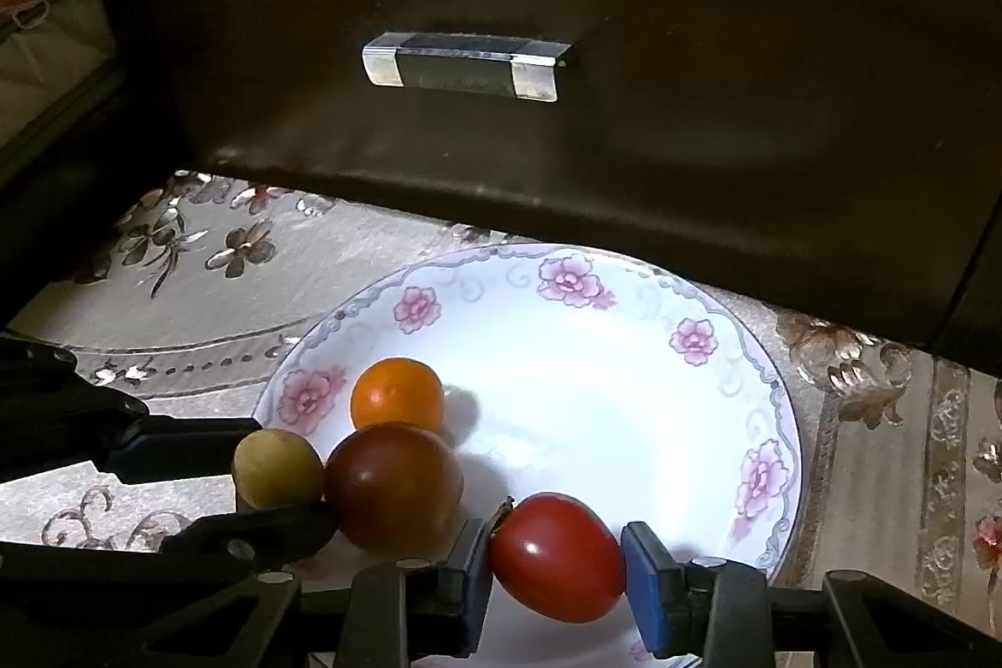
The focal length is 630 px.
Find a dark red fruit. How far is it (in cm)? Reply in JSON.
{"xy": [392, 486], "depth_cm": 16.9}
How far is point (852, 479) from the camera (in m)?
0.211
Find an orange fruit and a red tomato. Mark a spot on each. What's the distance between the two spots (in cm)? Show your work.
Orange fruit: at (397, 393), depth ≈ 20.2 cm
Red tomato: at (557, 557), depth ≈ 13.0 cm
Offset across the image ≈ 6.2 cm
Depth offset = 20.2 − 13.0 = 7.2 cm
Distance = √(offset across the image² + depth offset²) = √(6.2² + 7.2²) = 9.5 cm
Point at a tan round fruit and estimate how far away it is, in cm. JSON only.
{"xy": [276, 465], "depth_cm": 16.0}
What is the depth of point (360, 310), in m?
0.232
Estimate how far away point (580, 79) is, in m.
0.230
